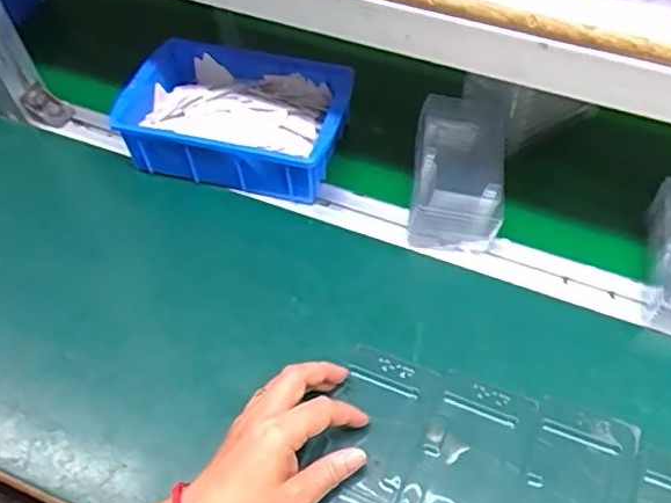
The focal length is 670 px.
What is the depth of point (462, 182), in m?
0.58
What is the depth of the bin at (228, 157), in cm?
64.6
